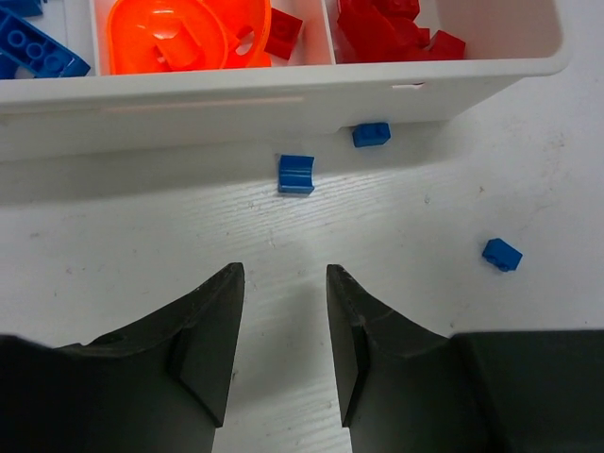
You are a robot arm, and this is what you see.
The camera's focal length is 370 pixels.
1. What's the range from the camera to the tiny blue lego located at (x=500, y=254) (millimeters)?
Its depth is about 187mm.
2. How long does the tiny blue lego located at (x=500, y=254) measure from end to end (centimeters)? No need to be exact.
Best guess, 2cm.
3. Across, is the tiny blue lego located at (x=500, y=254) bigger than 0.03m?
no
